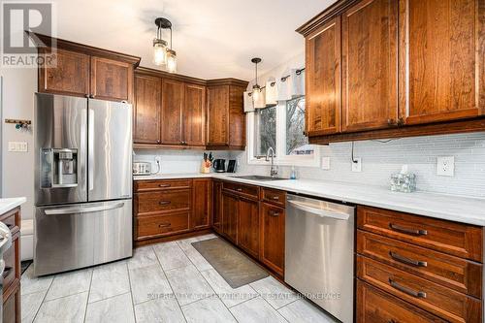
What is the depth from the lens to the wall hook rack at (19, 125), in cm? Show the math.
Edge pixels: (4, 122), (31, 124)
Actual size across the view ≈ 31.3 cm
Apparent size = √((31 - 4)² + (124 - 122)²) = 27 px
Focal length ≈ 220 px
Depth = focal length × actual size / apparent size = 220 × 31.3 / 27 = 255.0 cm
